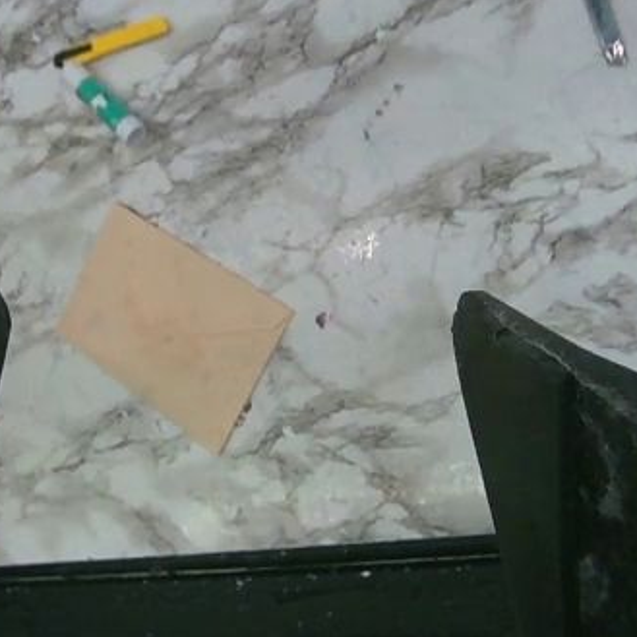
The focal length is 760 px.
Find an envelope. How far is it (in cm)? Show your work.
Location: (181, 330)
Edge pixels: (131, 388), (209, 261)
Apparent size = √((209 − 131)² + (388 − 261)²) = 149 px
True size ≈ 10.9 cm
Distance from the camera = focal length × true size / apparent size = 760 × 10.9 / 149 = 55.6 cm
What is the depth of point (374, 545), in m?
0.469
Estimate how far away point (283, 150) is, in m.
0.511
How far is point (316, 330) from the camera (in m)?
0.494
